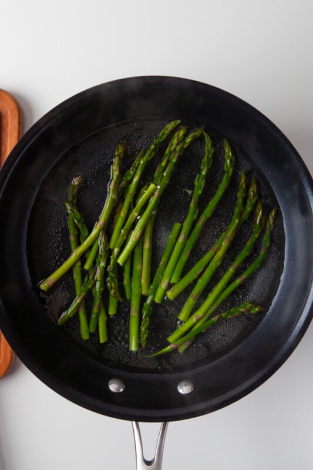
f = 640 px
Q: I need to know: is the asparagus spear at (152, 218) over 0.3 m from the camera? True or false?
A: true
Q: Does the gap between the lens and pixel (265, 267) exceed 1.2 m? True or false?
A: false
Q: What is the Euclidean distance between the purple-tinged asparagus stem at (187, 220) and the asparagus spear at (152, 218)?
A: approx 0.033 m
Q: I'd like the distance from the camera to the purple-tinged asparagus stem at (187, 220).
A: That's 0.585 m.
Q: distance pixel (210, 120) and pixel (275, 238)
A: I'd say 0.126 m.
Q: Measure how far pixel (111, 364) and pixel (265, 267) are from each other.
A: That's roughly 0.171 m.
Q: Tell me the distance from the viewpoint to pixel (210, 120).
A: I'd estimate 0.599 m.
